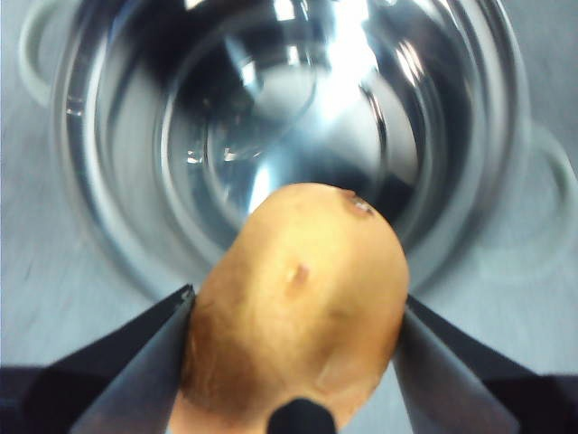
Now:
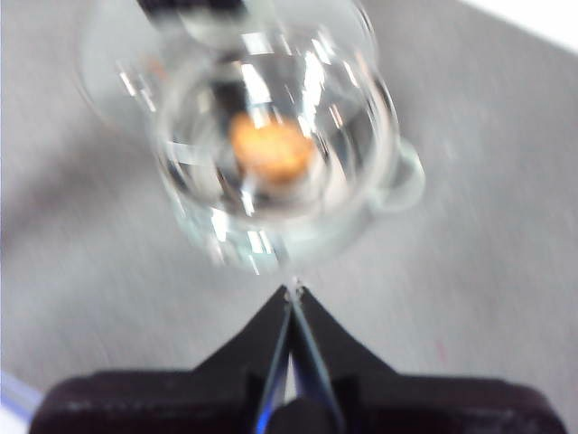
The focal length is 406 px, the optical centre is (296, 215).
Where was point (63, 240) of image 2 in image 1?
[31, 277]
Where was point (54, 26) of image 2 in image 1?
out of view
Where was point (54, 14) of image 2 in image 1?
out of view
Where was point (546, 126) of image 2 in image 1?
out of view
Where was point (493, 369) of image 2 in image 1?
out of view
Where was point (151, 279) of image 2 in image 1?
hidden
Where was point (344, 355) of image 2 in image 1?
on the gripper
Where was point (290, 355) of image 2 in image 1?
on the gripper
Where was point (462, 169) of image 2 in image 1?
out of view
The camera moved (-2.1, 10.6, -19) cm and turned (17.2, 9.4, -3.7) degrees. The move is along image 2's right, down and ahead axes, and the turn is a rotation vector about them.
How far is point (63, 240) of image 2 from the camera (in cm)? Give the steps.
In image 1: (31, 277)
Lens distortion: small
Without the rotation = (31, 277) rotated by (-17.2, -9.4, 3.7) degrees = (-121, 407)
Parallax in x = -121 - 63 = -184 px
Pixels from centre = -121 - 296 = -417 px
Depth = (focal length * move right - pixels from centre * move ahead) / parallax = (406 * (-2.1) - (-417) * (-19)) / (-184) = (-852.6 - 7923) / (-184) = -8775.6 / (-184) = 47.7 cm
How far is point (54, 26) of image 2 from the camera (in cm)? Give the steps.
In image 1: out of view, so can't triangulate
Depth ≈ 57.2 cm
